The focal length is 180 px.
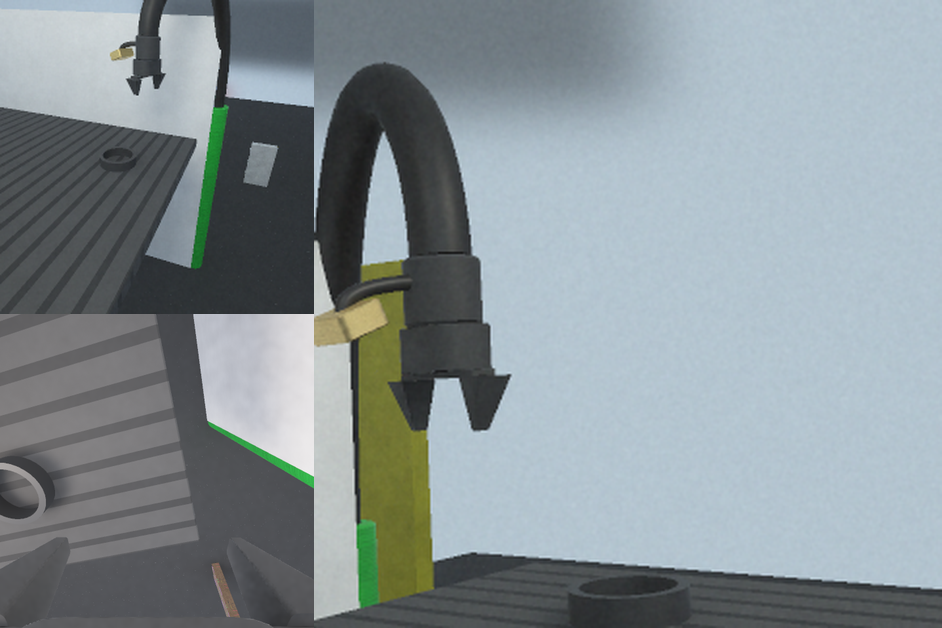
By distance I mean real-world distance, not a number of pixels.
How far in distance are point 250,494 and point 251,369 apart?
104.7 centimetres

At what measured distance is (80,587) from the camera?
69.12 inches

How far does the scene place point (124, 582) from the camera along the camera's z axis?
5.706ft

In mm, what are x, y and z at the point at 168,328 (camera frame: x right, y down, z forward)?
(62, -763, 922)

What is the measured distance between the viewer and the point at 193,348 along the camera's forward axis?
38.00 inches

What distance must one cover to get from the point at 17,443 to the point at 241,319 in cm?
65.2

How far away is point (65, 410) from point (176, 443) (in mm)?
143

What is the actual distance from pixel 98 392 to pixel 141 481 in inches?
4.94

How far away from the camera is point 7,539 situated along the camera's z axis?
290mm

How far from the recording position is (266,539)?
1550 mm

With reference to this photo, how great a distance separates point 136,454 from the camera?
235mm

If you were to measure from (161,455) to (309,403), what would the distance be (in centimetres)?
34.2

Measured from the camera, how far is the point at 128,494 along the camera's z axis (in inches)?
10.25

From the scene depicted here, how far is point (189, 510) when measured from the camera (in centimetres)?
27.5

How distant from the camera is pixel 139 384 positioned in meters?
0.200

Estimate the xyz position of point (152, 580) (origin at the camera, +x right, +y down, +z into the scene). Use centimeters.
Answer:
(-4.8, 104.0, 173.8)

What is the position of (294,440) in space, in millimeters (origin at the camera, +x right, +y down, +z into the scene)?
(321, -72, 431)

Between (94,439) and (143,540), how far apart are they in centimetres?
18.1
